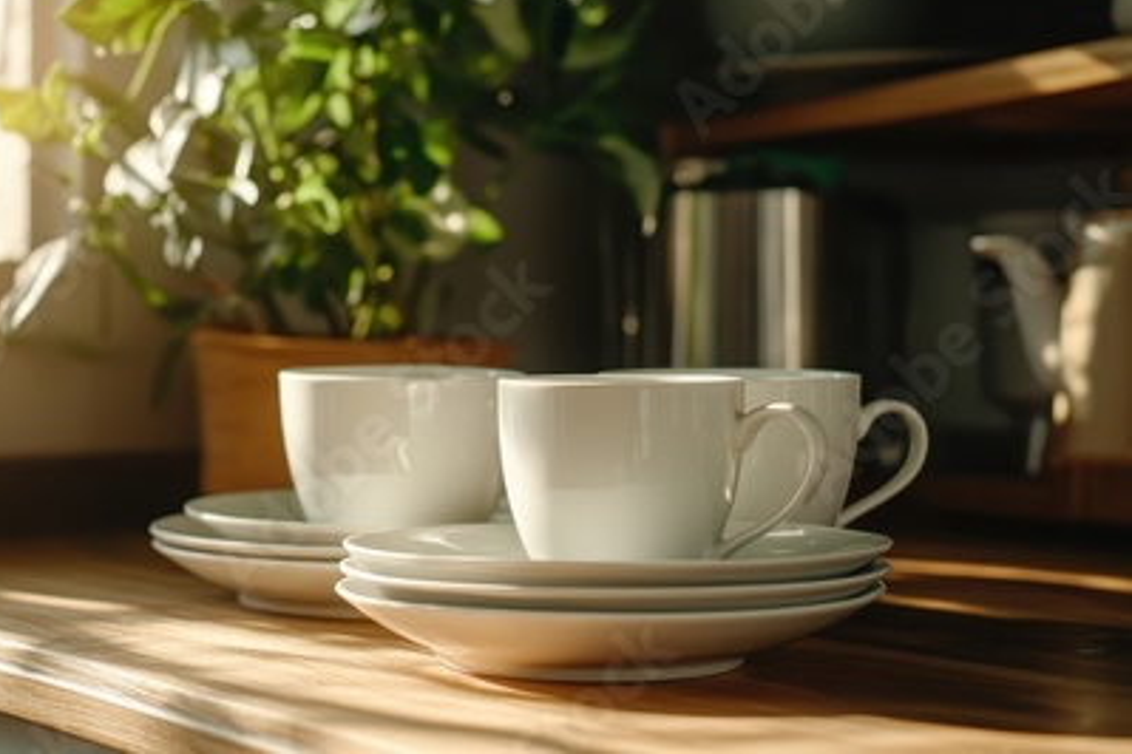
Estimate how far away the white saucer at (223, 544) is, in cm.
100.2
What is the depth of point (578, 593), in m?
0.764
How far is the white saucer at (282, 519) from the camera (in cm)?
103.8
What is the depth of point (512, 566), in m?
0.799
